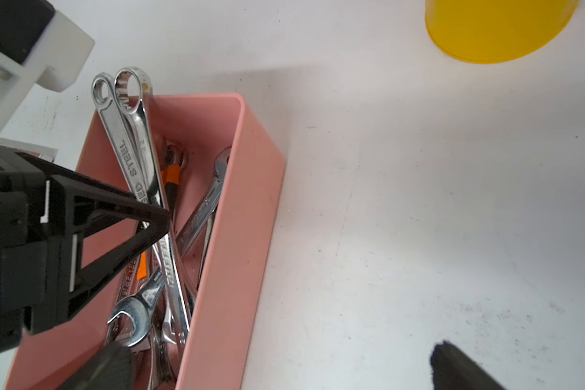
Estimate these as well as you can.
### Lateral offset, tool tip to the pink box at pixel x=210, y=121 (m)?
Estimate: 0.050 meters left.

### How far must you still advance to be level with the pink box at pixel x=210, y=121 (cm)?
Something like 18.5 centimeters.

